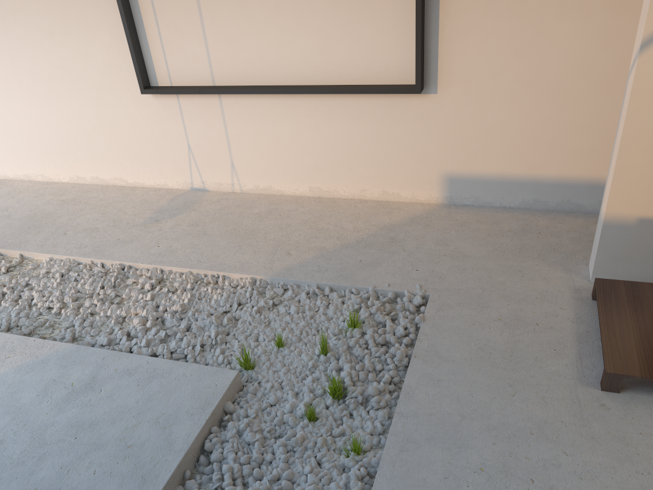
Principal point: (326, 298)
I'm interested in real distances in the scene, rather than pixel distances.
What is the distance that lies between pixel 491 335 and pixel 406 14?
190cm

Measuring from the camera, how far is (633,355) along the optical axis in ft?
7.50

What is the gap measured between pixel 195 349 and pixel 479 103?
2192 mm

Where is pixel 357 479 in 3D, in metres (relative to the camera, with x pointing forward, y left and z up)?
(2.03, -0.11, -0.65)

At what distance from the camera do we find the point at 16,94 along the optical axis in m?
4.39

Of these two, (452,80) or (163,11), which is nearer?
(452,80)

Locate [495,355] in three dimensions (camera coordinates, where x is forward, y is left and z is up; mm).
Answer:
(2508, -754, -256)

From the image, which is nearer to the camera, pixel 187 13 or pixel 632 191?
pixel 632 191

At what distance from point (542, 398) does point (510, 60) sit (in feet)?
6.49

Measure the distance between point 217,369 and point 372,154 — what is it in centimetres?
196

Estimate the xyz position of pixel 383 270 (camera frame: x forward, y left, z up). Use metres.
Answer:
(3.17, -0.32, 0.16)

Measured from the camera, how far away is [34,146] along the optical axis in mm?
4627

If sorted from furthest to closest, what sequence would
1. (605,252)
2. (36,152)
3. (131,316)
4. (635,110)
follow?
1. (36,152)
2. (131,316)
3. (605,252)
4. (635,110)

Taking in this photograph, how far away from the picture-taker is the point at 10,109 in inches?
177

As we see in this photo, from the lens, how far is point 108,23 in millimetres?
3813

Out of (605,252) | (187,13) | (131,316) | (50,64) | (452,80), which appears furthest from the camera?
(50,64)

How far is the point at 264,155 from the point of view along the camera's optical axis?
401 cm

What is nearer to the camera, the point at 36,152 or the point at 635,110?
the point at 635,110

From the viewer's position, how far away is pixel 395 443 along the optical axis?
2.15 m

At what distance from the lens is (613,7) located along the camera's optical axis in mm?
2898

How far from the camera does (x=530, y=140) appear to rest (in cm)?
339

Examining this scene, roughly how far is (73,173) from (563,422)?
4198 mm

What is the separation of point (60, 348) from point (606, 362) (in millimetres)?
2459
